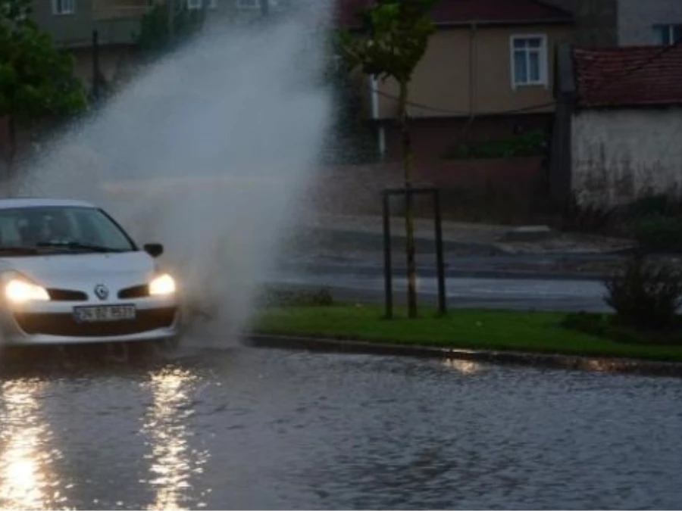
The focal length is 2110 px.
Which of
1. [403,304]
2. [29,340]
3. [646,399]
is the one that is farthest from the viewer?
[403,304]

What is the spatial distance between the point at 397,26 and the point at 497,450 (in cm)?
987

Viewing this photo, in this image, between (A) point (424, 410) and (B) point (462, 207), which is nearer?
(A) point (424, 410)

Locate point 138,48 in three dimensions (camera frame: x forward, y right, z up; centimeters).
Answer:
(5975, -576, 588)

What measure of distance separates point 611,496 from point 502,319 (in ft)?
36.8

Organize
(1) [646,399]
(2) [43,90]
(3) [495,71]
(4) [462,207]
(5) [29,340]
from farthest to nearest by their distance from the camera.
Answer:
(3) [495,71] > (4) [462,207] > (2) [43,90] > (5) [29,340] > (1) [646,399]

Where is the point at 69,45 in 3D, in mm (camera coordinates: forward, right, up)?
(63924, -8259, 6406)

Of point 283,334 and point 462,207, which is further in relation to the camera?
point 462,207

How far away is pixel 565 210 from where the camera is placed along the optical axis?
48507mm

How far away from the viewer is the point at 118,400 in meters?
16.4

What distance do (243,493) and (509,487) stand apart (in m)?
1.49

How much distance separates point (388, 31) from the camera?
73.7 feet

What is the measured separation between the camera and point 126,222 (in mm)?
24319

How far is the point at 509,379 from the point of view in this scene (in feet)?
58.0

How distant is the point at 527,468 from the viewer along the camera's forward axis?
12.5 meters

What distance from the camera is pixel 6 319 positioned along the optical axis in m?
19.3

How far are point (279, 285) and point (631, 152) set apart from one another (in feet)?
66.7

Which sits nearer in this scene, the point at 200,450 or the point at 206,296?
the point at 200,450

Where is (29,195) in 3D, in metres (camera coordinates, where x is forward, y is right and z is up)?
(28.43, -4.21, 0.81)

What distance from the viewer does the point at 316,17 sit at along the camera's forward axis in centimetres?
3081

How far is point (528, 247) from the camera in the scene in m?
43.8

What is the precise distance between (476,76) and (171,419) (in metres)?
45.7

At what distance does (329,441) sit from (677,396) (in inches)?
140
